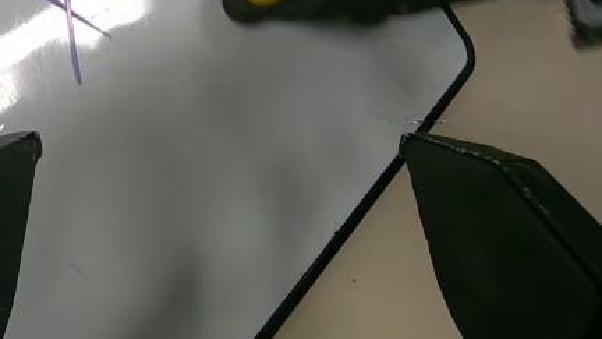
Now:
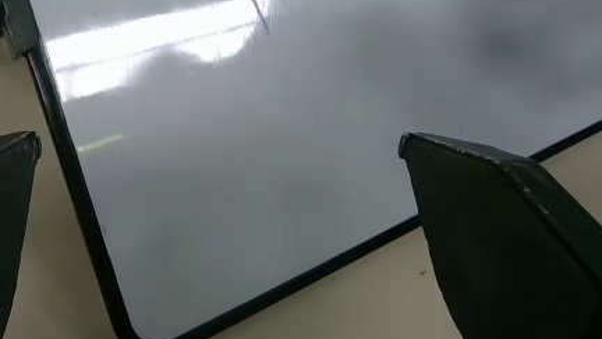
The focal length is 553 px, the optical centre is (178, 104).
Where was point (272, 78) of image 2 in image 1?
hidden
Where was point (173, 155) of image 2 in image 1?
out of view
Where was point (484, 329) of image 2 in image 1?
on the gripper
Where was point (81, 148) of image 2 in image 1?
out of view
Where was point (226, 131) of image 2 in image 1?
hidden
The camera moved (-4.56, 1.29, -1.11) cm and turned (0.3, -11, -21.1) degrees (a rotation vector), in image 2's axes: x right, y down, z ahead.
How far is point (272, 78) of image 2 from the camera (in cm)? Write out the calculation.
In image 1: hidden, so can't triangulate
Depth ~ 18.8 cm
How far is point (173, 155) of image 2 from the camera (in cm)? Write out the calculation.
In image 1: out of view, so can't triangulate
Depth ~ 17.2 cm
